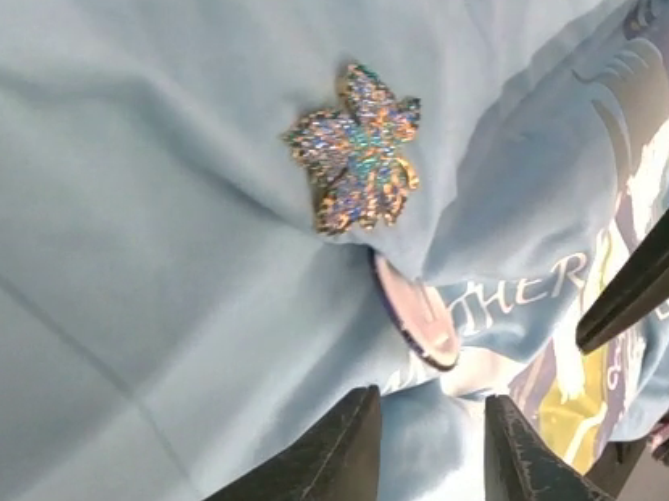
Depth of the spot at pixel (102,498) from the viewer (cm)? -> 15 centimeters
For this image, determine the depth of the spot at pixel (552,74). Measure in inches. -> 10 inches
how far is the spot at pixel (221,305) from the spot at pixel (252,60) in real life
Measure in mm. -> 53 millimeters
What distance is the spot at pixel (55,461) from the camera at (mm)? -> 144 millimeters
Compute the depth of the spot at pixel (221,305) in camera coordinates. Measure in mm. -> 163 millimeters
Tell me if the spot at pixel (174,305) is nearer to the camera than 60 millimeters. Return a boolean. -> False
